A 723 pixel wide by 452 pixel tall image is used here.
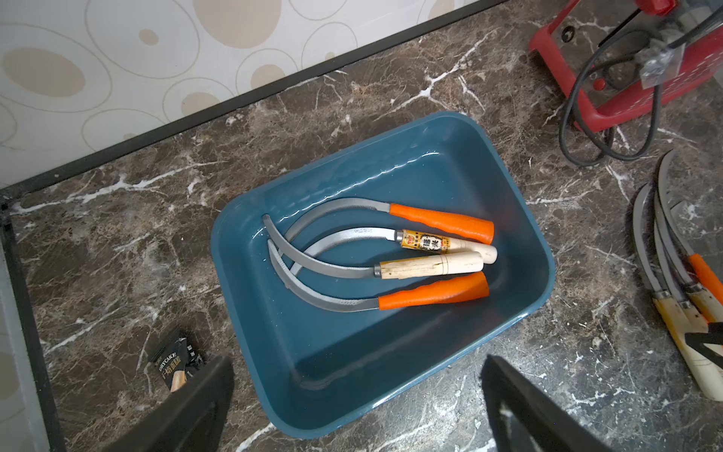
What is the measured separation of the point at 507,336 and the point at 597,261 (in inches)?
7.02

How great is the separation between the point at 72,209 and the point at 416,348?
48.3 cm

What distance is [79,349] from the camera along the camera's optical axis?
0.308 metres

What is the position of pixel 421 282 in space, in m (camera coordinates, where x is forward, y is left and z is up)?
(0.344, -0.086, -0.073)

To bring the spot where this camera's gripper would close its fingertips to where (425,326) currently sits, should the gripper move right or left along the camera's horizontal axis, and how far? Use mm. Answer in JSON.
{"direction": "right", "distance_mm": 86}

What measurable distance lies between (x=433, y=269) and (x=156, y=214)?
37.7 centimetres

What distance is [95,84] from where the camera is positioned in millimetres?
308

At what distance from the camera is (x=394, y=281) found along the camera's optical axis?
1.121 ft

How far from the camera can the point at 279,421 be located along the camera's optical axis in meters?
0.243

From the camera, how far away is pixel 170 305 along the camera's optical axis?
1.062ft

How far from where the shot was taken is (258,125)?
0.381m

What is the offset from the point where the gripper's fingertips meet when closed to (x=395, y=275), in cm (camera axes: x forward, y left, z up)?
(22.8, -4.7, -0.9)

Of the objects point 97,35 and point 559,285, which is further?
point 559,285

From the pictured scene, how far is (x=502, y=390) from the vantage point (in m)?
0.084

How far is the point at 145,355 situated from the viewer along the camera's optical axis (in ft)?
1.021

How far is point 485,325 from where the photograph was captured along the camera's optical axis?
11.18 inches

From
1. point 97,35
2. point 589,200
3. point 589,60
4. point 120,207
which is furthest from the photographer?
point 589,200

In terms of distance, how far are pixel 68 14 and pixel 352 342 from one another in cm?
44.1

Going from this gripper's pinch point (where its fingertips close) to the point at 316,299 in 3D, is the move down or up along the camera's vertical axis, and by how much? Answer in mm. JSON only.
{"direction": "down", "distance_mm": 39}

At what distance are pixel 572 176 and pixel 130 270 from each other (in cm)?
64.9

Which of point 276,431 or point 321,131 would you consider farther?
point 321,131

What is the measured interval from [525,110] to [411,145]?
0.725 ft

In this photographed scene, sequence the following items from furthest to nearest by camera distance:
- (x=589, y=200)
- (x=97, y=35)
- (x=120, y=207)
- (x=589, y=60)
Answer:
(x=589, y=200) > (x=120, y=207) > (x=589, y=60) > (x=97, y=35)

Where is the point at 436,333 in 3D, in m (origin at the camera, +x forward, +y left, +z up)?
(0.317, -0.098, -0.126)

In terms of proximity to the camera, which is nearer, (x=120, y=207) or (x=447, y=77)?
(x=120, y=207)

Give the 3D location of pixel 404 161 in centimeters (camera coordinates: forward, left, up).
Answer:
(37.0, -6.8, 8.7)

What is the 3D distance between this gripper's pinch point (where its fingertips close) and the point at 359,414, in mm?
196
